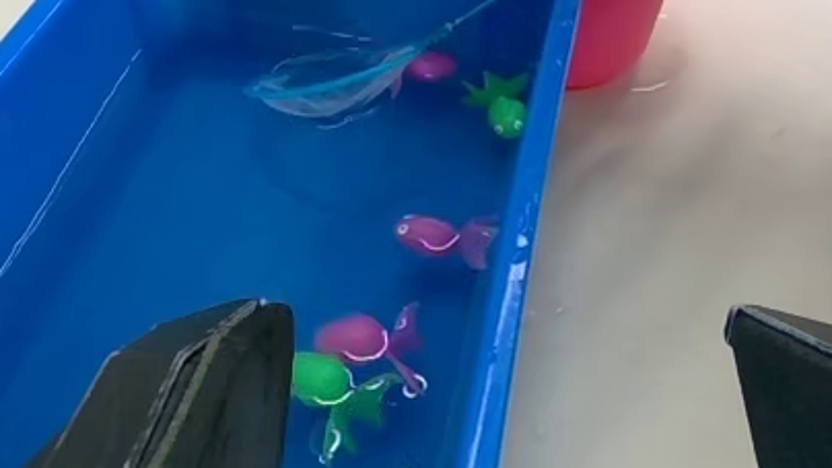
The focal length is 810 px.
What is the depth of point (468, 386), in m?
0.215
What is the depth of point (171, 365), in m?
0.070
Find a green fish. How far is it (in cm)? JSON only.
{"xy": [322, 382], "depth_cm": 25.4}
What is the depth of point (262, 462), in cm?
8.2
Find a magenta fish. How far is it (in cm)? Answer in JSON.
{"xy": [423, 234], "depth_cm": 30.4}
